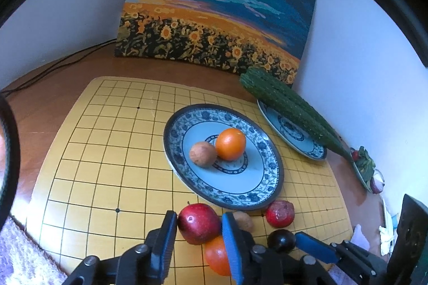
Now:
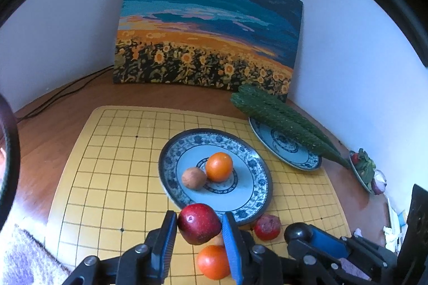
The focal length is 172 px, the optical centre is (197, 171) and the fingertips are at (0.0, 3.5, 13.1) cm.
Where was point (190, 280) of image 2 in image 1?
[197, 273]
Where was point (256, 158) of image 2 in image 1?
[266, 140]
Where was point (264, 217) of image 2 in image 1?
[278, 202]
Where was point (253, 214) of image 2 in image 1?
[266, 199]
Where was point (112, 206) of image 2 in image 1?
[106, 182]
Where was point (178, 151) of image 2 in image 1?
[185, 125]
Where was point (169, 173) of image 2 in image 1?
[174, 147]
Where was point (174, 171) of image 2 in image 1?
[180, 146]
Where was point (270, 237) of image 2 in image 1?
[283, 224]
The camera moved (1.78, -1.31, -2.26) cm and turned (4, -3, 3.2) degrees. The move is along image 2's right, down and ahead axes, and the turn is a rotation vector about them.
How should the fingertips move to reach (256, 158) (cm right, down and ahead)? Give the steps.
In image 1: (266, 140)
Lens distortion: too large to triangulate
Depth by eye ~ 24.0 cm
Right of the camera ~ 8.5 cm
Down from the camera ~ -1.9 cm
From the fingertips = (right, down, depth) - fingertips = (8.5, -1.9, 24.0) - (0.0, 3.5, 13.1) = (8.5, -5.4, 10.9) cm
Between the fingers? no
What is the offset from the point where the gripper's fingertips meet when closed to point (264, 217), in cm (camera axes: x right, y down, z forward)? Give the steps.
In image 1: (278, 202)
Lens distortion: small
With the camera's turn undone = (278, 202) rotated by (-4, 3, -3.2) degrees = (293, 211)
Parallax in x = 293 - 264 = 29 px
Pixels from centre = 293 - 197 = 96 px
Depth = (focal length * move right - pixels from centre * move ahead) / parallax = (172 * 1.78 - 96 * (-2.26)) / 29 = (306.16 - (-216.96)) / 29 = 523.12 / 29 = 18.0 cm
Right of the camera ~ 7.6 cm
Down from the camera ~ 5.2 cm
From the fingertips = (right, down, depth) - fingertips = (7.6, 5.2, 18.0) - (0.0, 3.5, 13.1) = (7.6, 1.7, 4.9) cm
Between the fingers? no
